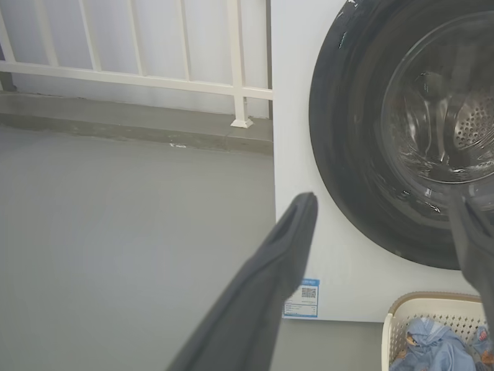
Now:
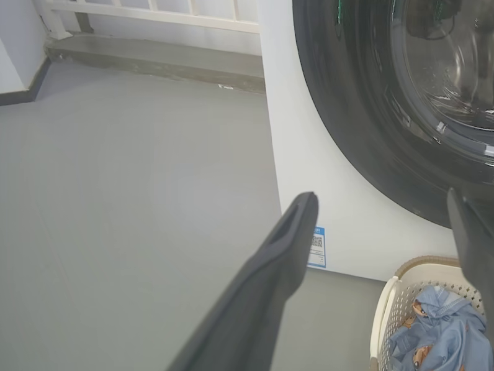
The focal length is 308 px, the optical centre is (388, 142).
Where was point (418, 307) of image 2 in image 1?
[410, 338]
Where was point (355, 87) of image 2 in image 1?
[356, 160]
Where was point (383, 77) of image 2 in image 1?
[376, 150]
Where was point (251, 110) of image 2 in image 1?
[208, 170]
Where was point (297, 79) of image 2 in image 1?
[306, 155]
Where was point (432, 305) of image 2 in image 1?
[422, 334]
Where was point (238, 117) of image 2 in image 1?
[196, 177]
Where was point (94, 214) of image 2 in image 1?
[55, 296]
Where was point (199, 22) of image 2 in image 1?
[149, 82]
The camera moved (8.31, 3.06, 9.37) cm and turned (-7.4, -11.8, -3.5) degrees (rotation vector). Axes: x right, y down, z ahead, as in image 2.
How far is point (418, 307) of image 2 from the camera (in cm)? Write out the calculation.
Same point in image 1: (410, 338)
Lens distortion: small
With the camera's turn undone = (410, 338) rotated by (7.4, 11.8, 3.5) degrees = (461, 294)
Parallax in x = 461 − 418 = 43 px
Pixels from centre = 461 − 388 = 73 px
Depth = (focal length × move right − pixels from centre × move ahead) / parallax = (308 × 8.31 − 73 × 9.37) / 43 = (2559.48 − 684.01) / 43 = 1875.47 / 43 = 43.6 cm
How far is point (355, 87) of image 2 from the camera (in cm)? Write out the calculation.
Same point in image 1: (356, 160)
Lens distortion: small
With the camera's turn undone = (356, 160) rotated by (7.4, 11.8, 3.5) degrees = (420, 120)
Parallax in x = 420 − 355 = 65 px
Pixels from centre = 420 − 388 = 32 px
Depth = (focal length × move right − pixels from centre × move ahead) / parallax = (308 × 8.31 − 32 × 9.37) / 65 = (2559.48 − 299.84) / 65 = 2259.64 / 65 = 34.8 cm
